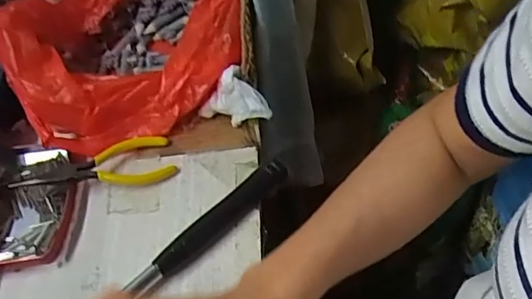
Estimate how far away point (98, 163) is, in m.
0.416
